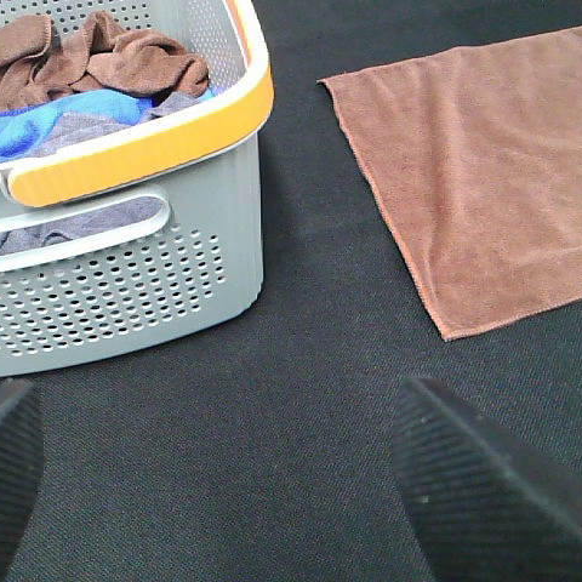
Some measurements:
Query: Say how the jaws should travel, in their own frame, to arrive at the blue cloth @ column 13, row 127.
Result: 15.7 cm left; 0.4 cm up; 39.1 cm forward
Query: Does the TCP fall short of the grey basket @ column 91, row 260 after 40 cm along its heading? Return a boolean.
Result: false
Query: What left-right shift would put the TCP in line with the grey basket @ column 91, row 260?
Result: 6.7 cm left
Query: Is the towel @ column 485, row 182 located at the right of the gripper, in this picture? Return a boolean.
Result: true
Query: What offset, measured in the gripper's frame, separates the fingertips from the grey cloth @ column 91, row 127?
Result: 9.1 cm left; 0.7 cm up; 37.0 cm forward
